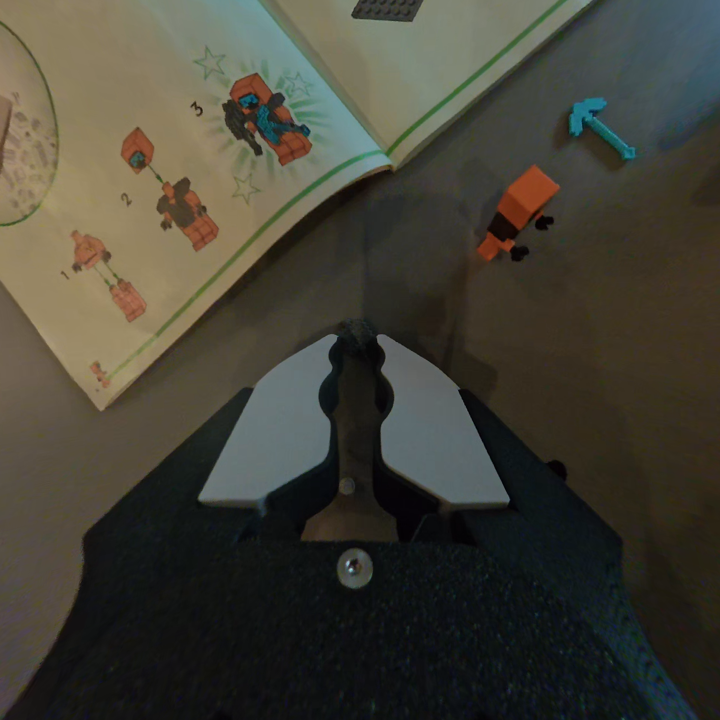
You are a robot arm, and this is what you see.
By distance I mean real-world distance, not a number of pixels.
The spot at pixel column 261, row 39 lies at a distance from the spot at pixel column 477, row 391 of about 7.0 inches.
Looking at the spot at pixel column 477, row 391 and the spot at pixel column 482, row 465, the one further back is the spot at pixel column 477, row 391.
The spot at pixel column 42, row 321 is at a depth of 6.0 inches.
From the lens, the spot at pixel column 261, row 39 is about 4.9 inches away.
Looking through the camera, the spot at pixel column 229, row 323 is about 5.9 inches away.
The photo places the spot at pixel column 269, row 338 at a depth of 5.9 inches.
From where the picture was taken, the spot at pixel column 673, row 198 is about 5.4 inches away.
